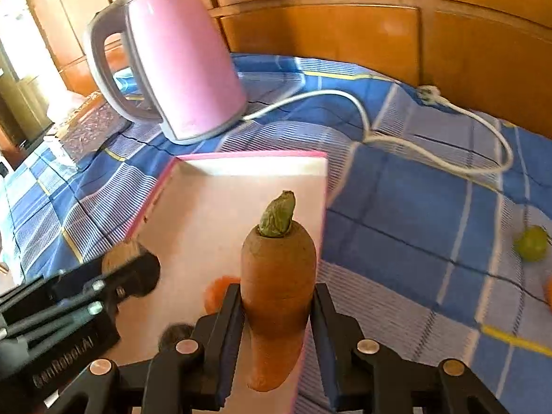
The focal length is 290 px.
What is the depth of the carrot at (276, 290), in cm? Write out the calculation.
Physical size ≈ 2.6 cm
Edges: (241, 290), (313, 291)
Size in the image = √((313 − 241)² + (291 − 290)²) = 72 px
Depth = focal length × physical size / size in the image = 290 × 2.6 / 72 = 10.5 cm
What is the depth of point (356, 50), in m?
0.39
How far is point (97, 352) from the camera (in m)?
0.09
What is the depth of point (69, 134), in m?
0.43
